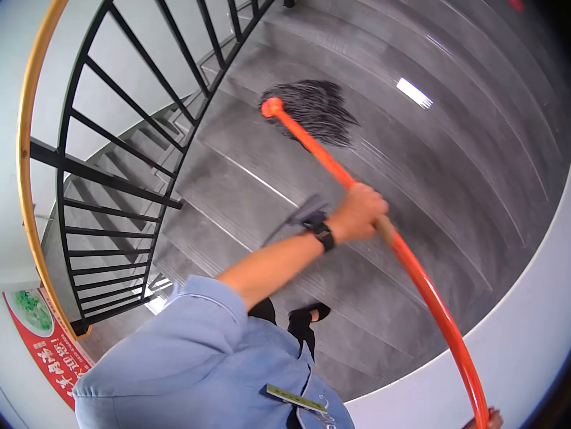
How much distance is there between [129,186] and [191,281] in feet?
2.008

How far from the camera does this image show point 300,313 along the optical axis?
1.065 m

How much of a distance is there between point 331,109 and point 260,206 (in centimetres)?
55.4

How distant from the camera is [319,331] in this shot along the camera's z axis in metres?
1.103

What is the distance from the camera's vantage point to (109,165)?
1964mm

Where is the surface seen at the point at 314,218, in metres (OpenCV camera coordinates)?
(0.046, 0.006, 0.344)

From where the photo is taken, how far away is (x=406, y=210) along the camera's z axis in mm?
881

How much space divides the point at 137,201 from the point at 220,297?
2020 mm

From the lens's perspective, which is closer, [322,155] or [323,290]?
[322,155]

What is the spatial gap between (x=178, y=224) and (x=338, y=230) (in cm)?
106.9

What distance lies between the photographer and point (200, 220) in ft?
3.832

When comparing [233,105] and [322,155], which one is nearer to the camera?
[322,155]

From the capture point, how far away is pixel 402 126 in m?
0.767

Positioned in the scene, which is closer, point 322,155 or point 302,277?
point 322,155

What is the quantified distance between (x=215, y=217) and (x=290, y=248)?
2.549ft

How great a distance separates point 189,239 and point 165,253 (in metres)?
0.263

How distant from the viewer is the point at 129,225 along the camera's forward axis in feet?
6.058

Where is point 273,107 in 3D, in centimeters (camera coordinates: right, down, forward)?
(-3.8, -37.8, 71.5)

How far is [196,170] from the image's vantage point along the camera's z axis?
105.6 cm

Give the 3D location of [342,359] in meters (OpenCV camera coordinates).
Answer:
(0.376, 0.904, 1.126)

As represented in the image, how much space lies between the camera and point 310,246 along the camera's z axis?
0.328 m
